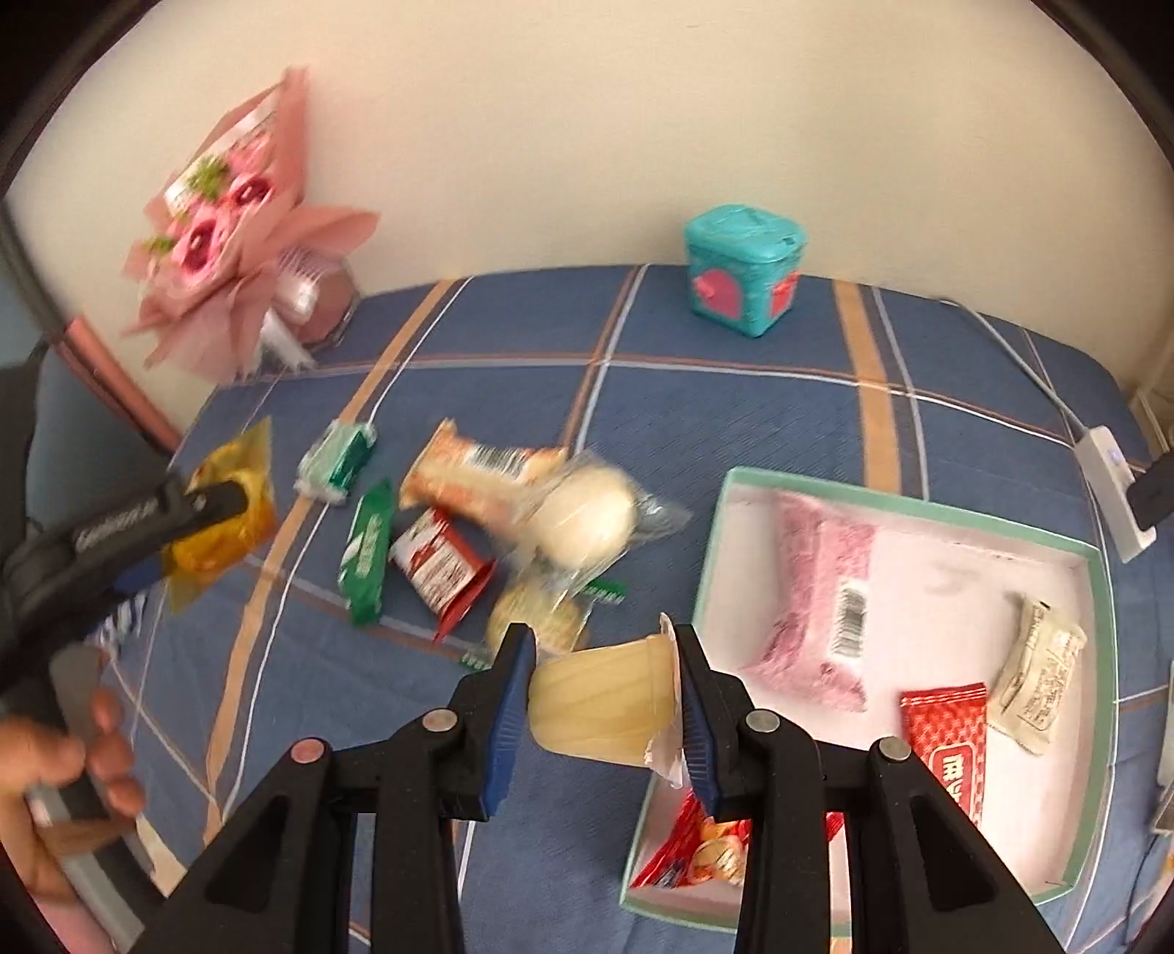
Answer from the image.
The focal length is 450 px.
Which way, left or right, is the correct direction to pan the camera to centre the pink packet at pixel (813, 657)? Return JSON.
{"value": "right"}
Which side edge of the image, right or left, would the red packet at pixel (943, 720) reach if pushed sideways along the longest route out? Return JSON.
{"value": "left"}
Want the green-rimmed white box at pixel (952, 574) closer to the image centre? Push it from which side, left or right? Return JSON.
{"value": "right"}
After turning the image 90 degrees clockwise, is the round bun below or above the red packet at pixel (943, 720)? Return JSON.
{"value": "above"}
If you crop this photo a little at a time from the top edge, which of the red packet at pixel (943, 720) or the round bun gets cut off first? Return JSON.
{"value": "the round bun"}
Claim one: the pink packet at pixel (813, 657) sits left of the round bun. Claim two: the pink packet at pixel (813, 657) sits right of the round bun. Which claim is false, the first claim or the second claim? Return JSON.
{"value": "the first claim"}
